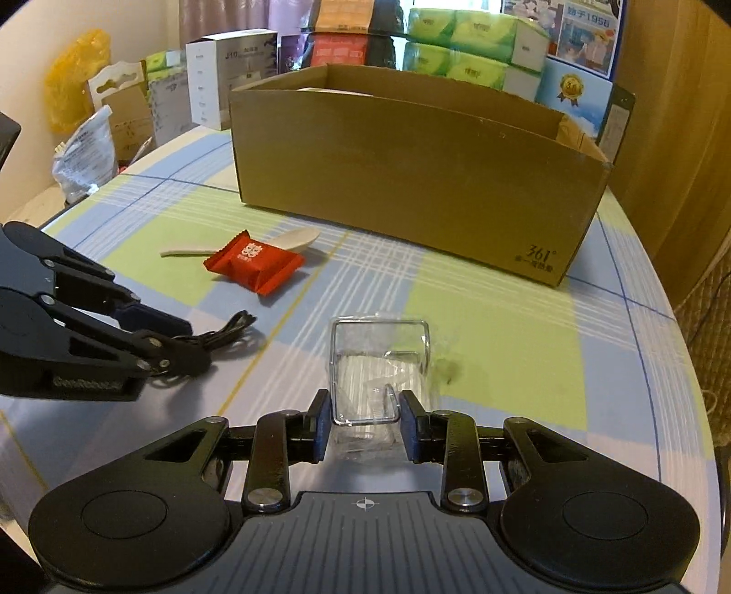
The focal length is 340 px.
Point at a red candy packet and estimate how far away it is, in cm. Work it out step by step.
Position in the image: (260, 267)
Edge pixels: (242, 285), (263, 243)
Size in pixels = √((263 − 242)² + (285 − 243)²) = 47 px
True size ≈ 3.6 cm
Depth = focal length × true size / size in pixels = 340 × 3.6 / 47 = 26.0 cm
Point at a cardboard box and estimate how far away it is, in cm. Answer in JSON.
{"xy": [468, 170], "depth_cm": 23.7}
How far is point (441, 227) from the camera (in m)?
0.285
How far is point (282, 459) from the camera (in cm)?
7.1
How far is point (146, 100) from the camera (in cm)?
81.9
